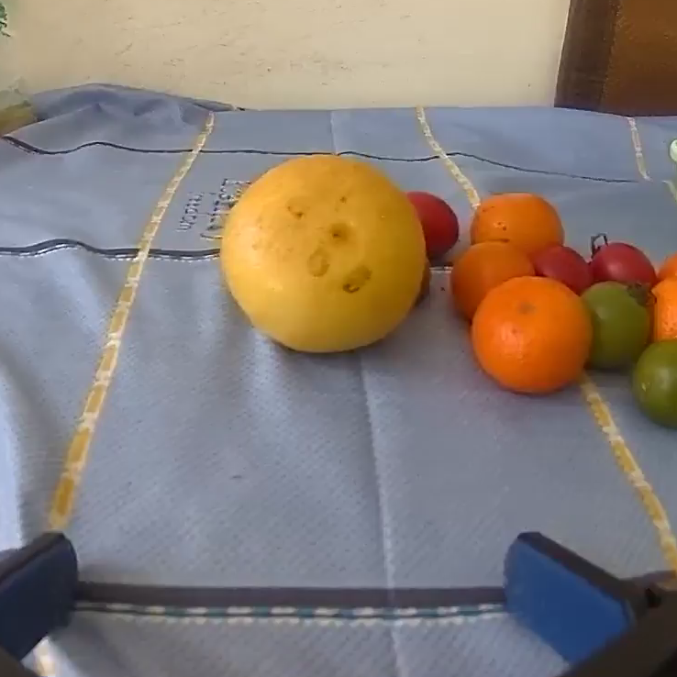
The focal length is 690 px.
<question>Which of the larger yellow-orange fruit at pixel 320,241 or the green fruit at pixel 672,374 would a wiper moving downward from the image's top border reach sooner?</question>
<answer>the larger yellow-orange fruit</answer>
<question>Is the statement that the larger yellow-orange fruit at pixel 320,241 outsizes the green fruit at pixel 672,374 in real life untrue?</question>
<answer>no</answer>
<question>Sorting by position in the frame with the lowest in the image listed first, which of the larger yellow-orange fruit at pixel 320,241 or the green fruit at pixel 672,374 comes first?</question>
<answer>the green fruit</answer>
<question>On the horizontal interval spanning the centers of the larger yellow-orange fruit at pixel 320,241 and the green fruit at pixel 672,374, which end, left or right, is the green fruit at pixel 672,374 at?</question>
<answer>right</answer>
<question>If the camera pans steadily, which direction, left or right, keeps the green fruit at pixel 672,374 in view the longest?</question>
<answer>right</answer>
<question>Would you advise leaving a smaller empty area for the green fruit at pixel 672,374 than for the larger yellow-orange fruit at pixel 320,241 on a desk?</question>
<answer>yes</answer>
